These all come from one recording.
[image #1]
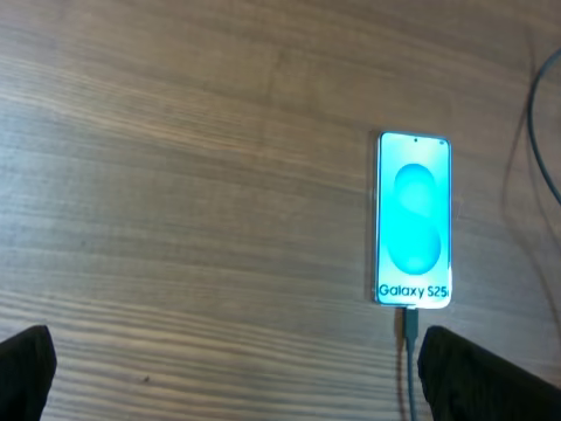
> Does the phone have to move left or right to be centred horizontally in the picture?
left
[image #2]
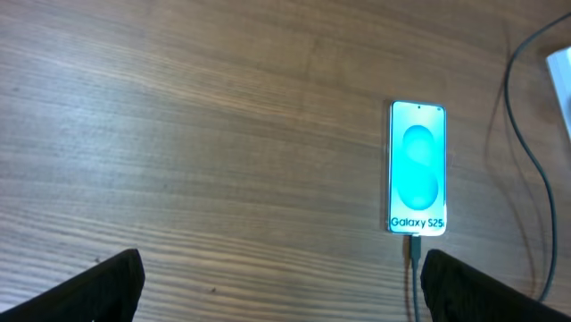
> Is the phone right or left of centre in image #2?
right
